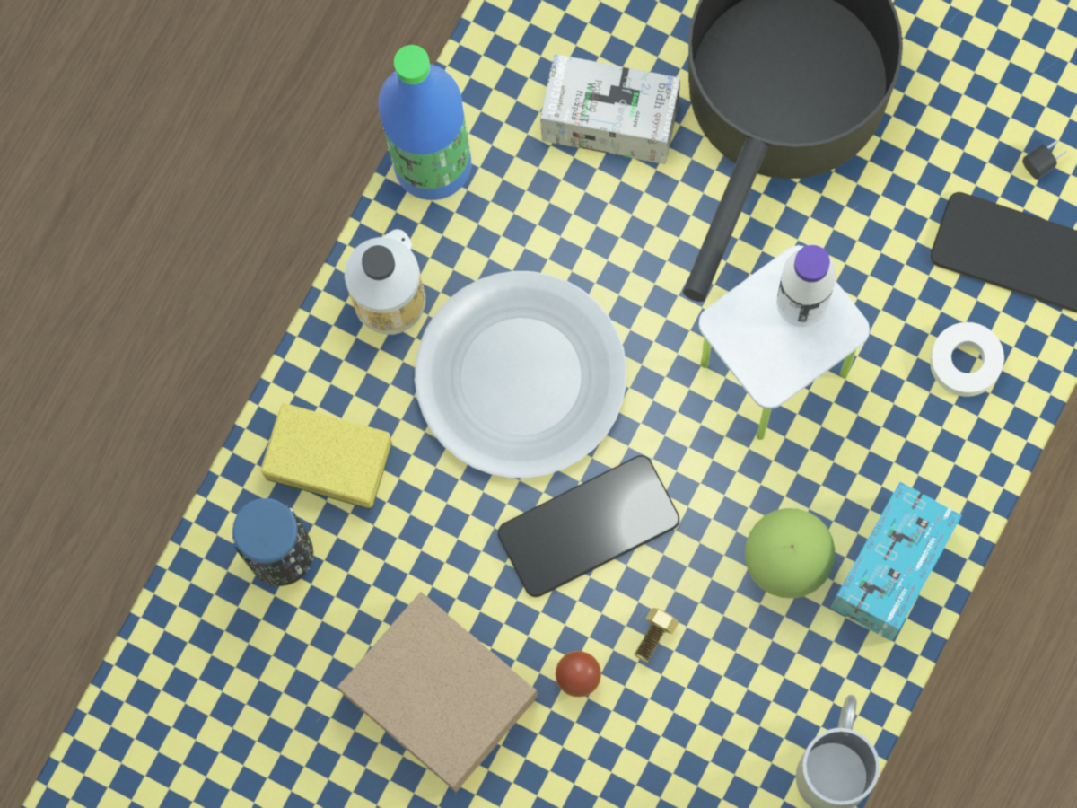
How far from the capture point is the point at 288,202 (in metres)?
3.54

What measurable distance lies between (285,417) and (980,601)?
1.01 meters

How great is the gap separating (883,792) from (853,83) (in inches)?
35.89

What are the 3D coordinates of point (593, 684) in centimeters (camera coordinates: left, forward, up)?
(-5.1, 272.4, -25.8)

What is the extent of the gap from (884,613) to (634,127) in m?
0.51

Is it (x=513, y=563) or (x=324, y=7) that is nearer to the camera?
(x=513, y=563)

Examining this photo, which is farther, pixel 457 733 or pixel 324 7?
pixel 324 7

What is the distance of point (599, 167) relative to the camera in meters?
2.86

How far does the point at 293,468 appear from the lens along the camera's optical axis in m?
2.77

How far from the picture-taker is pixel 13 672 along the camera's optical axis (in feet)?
11.26

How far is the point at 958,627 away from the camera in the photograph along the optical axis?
3414 millimetres

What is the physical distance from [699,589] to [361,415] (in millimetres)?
361

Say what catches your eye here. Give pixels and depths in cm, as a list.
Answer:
- mug [838,765]: 273.1 cm
- plug [1041,161]: 282.6 cm

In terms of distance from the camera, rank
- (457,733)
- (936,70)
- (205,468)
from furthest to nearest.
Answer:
(205,468), (936,70), (457,733)

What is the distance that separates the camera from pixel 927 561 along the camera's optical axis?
8.842 feet

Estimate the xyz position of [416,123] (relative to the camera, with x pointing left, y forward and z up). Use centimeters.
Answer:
(10.9, 265.6, 25.1)

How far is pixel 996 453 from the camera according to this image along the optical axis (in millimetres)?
2793

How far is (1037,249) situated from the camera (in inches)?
111.24
